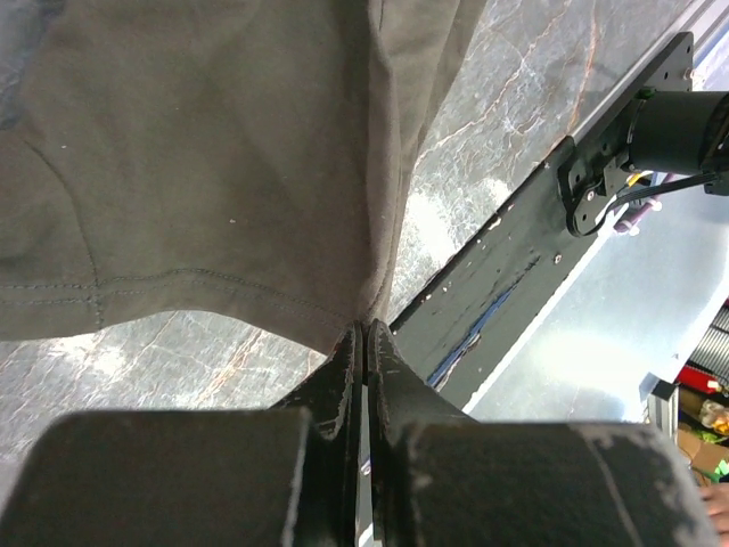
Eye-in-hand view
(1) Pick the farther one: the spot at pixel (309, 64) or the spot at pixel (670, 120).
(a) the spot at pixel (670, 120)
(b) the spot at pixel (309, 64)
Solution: a
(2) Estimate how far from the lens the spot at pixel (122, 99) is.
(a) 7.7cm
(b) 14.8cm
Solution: b
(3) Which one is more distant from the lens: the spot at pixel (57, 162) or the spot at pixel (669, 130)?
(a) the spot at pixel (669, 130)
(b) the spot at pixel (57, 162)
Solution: a
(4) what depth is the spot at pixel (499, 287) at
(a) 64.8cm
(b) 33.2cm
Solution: b
